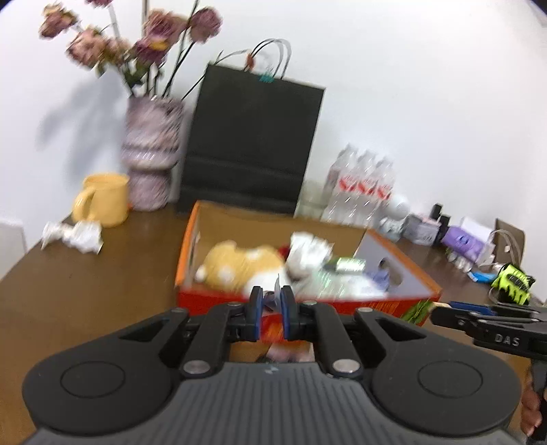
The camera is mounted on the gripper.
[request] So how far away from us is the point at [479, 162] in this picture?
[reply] 759mm.
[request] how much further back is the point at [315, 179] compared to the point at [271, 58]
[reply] 154mm.
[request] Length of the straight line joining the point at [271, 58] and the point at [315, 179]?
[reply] 341mm.
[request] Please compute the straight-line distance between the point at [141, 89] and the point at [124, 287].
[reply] 390mm.
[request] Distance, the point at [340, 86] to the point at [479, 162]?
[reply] 695mm.
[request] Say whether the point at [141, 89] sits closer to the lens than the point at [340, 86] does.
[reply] Yes.
